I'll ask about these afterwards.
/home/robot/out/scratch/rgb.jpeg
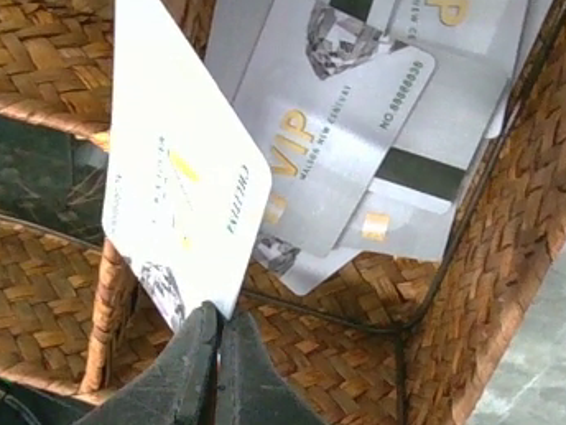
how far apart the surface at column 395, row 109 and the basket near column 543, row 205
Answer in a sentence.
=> The actual distance between the surface at column 395, row 109 and the basket near column 543, row 205 is close to 0.065 meters.
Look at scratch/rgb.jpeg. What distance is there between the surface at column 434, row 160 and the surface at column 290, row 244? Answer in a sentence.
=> distance from the surface at column 434, row 160 to the surface at column 290, row 244 is roughly 0.063 meters
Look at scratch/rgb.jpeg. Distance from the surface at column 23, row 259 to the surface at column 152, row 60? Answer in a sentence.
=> The estimated distance from the surface at column 23, row 259 to the surface at column 152, row 60 is 0.170 meters.
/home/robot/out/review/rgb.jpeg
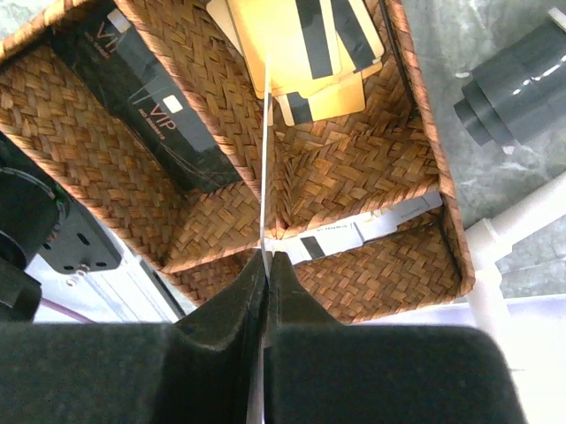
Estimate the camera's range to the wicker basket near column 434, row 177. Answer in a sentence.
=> Along the camera's viewing axis, the wicker basket near column 434, row 177 is 0.205 meters out.
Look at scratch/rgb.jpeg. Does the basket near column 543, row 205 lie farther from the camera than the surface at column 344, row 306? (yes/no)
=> No.
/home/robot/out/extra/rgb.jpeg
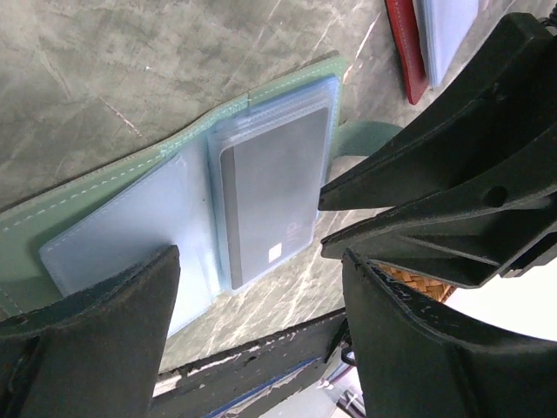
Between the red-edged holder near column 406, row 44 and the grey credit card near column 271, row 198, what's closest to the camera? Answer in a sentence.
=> Comparing how far the red-edged holder near column 406, row 44 and the grey credit card near column 271, row 198 are from the camera, the nearer is the grey credit card.
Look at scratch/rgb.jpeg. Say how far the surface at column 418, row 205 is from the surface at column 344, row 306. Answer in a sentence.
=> Measured point to point, the surface at column 418, row 205 and the surface at column 344, row 306 are 0.058 meters apart.
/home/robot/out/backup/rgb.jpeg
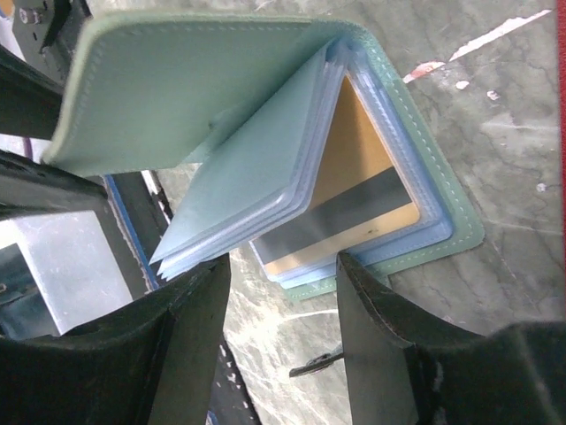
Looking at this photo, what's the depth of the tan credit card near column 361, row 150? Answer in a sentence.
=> The range from the camera to the tan credit card near column 361, row 150 is 0.137 meters.
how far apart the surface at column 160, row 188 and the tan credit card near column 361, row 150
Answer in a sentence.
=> The direct distance between the surface at column 160, row 188 and the tan credit card near column 361, row 150 works out to 0.160 meters.
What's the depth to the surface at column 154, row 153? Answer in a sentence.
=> Along the camera's viewing axis, the surface at column 154, row 153 is 0.151 meters out.
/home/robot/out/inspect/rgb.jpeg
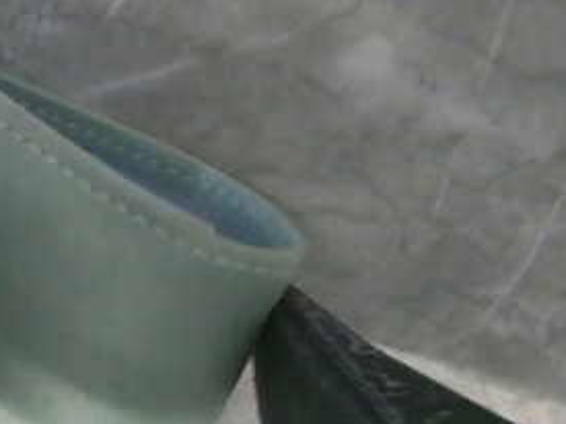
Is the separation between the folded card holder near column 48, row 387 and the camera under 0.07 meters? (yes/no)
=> No.
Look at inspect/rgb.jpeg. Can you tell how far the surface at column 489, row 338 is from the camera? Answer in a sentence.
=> Measured from the camera, the surface at column 489, row 338 is 0.154 meters away.
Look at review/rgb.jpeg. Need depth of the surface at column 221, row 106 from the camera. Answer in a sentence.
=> The depth of the surface at column 221, row 106 is 0.198 meters.
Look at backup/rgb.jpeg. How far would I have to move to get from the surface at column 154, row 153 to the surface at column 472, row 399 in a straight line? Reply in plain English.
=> Straight-line distance, the surface at column 154, row 153 to the surface at column 472, row 399: 0.138 meters.
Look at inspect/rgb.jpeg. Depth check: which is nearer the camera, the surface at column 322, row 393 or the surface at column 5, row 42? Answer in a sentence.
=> Looking at the surface at column 322, row 393 and the surface at column 5, row 42, what sits nearer the lens is the surface at column 322, row 393.
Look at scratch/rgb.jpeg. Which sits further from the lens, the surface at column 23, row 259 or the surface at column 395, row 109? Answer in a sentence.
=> Between the surface at column 395, row 109 and the surface at column 23, row 259, the greater distance from the camera belongs to the surface at column 23, row 259.
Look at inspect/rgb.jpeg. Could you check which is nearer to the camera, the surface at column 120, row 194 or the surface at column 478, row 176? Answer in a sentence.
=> Of the surface at column 120, row 194 and the surface at column 478, row 176, the camera is closer to the surface at column 120, row 194.
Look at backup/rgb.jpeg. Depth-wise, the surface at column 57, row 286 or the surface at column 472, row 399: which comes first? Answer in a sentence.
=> Between the surface at column 57, row 286 and the surface at column 472, row 399, the one that comes first in depth is the surface at column 472, row 399.
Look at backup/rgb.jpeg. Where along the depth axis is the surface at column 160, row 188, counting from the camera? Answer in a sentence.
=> Looking through the camera, the surface at column 160, row 188 is about 0.255 meters away.
